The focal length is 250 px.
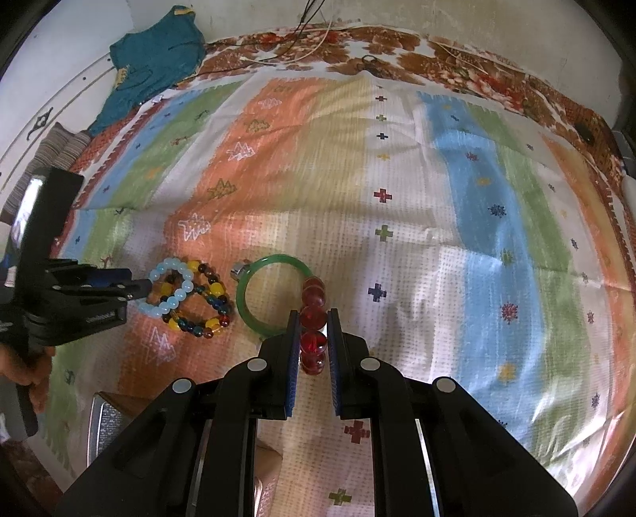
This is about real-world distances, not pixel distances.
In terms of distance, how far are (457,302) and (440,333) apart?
1.31 inches

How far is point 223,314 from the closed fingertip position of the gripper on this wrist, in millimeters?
104

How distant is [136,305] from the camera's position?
0.661ft

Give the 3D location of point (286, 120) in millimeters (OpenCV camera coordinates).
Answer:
(-48, -215, 331)

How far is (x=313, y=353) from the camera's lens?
12.1 centimetres

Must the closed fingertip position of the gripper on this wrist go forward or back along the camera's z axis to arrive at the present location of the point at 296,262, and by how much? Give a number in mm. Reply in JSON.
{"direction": "forward", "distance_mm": 90}

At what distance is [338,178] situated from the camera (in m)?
0.262

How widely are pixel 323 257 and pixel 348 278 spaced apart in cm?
3.0

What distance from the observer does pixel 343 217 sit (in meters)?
0.224

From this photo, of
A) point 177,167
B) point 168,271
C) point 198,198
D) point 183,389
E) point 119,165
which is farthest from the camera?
point 119,165

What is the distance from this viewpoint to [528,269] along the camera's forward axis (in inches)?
7.71

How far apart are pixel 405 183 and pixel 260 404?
0.258m

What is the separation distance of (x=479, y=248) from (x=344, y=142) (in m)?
0.211

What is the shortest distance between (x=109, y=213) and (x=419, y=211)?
416 mm

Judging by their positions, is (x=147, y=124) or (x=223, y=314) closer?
(x=223, y=314)

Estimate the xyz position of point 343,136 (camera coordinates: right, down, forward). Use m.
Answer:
(0.036, -0.169, 0.302)

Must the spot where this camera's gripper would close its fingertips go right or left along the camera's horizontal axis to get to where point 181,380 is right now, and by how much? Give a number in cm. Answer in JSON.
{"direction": "left", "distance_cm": 4.6}

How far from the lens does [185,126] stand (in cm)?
35.8

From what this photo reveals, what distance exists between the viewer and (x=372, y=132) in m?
0.304

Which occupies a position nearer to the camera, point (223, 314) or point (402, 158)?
point (223, 314)

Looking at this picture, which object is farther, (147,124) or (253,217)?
(147,124)

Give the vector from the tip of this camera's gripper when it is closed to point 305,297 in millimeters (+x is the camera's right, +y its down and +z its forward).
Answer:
(-7, -17, 1)

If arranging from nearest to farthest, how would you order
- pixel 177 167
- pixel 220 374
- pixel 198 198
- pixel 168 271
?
pixel 220 374 → pixel 168 271 → pixel 198 198 → pixel 177 167

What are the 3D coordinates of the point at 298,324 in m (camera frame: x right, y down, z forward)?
(-0.009, 0.030, 0.112)

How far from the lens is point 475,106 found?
1.196ft

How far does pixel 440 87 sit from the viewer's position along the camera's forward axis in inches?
15.83

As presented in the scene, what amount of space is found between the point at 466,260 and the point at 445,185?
0.104m
